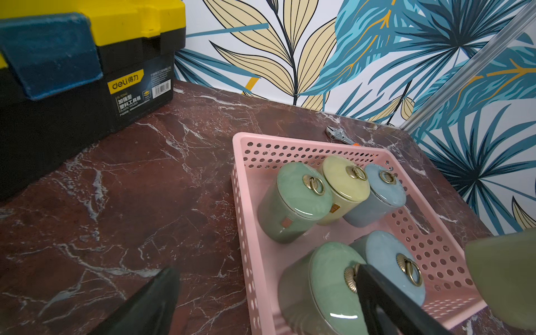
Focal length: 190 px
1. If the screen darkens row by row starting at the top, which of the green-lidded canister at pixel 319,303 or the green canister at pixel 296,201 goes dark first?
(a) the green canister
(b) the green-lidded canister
a
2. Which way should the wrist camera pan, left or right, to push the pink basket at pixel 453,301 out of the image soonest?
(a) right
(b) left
b
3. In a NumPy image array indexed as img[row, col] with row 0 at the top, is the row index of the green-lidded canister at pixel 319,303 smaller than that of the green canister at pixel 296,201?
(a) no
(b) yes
a
